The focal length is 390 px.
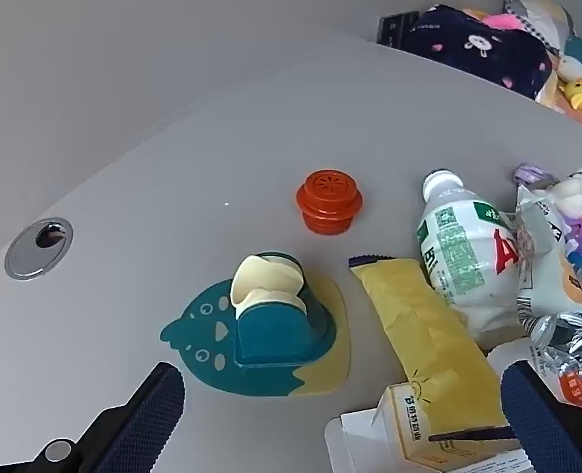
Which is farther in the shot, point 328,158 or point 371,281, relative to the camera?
point 328,158

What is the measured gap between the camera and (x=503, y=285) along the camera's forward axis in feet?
0.63

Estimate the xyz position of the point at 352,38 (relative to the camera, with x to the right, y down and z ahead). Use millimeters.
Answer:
(88, -320, 567)

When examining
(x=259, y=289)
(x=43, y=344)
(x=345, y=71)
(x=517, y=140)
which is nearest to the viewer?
(x=259, y=289)

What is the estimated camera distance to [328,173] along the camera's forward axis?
0.26m

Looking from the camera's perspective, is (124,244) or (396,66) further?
(396,66)

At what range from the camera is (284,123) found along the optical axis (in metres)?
0.38

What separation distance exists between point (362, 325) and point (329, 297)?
2.6 centimetres

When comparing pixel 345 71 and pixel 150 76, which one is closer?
pixel 150 76

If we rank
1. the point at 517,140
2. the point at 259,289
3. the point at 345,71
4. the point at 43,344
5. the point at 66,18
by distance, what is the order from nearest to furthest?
the point at 259,289
the point at 43,344
the point at 66,18
the point at 517,140
the point at 345,71

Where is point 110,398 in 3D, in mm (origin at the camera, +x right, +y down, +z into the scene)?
(-100, 83, 181)

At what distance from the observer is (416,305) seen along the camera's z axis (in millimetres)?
182

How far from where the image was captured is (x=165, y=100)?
0.35 metres

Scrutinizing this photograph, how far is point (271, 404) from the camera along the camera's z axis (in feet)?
0.60

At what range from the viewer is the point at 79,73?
259mm

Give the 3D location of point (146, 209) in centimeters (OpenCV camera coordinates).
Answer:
(-11.1, -2.1, 28.5)

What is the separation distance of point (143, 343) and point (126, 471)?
0.14 meters

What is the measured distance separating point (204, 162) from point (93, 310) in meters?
0.16

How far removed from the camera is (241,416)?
178 millimetres

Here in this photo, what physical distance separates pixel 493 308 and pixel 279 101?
31.8 centimetres

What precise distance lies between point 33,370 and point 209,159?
218mm

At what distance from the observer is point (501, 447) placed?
11.3 centimetres

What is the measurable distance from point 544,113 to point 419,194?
1.070 ft
